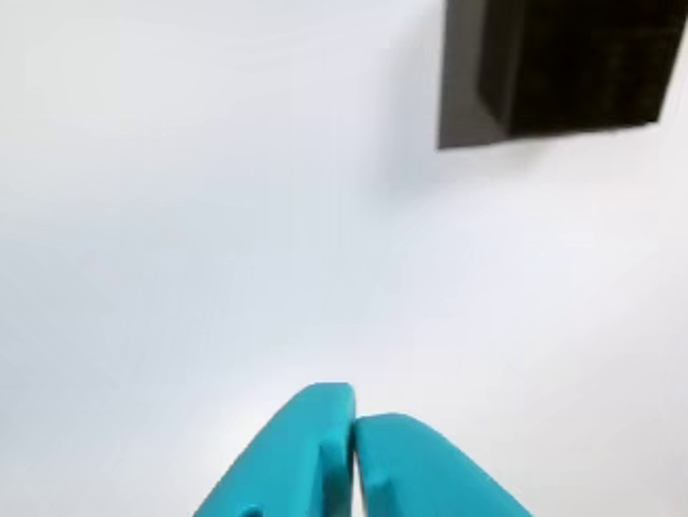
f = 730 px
1. So how far away from us is point x=106, y=450 in this picture?
18.1 centimetres
2. Of the two, point x=522, y=171 and point x=81, y=461, which is closest to the camera?
Point x=522, y=171
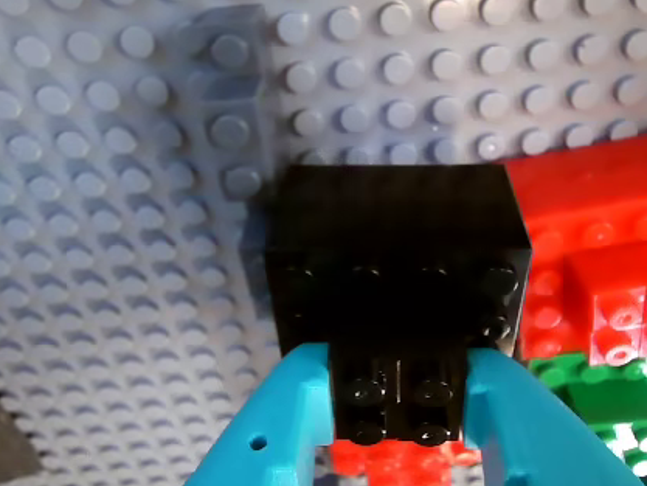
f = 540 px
3. So how far away from us is point x=65, y=361 in this picture?
12.1 centimetres
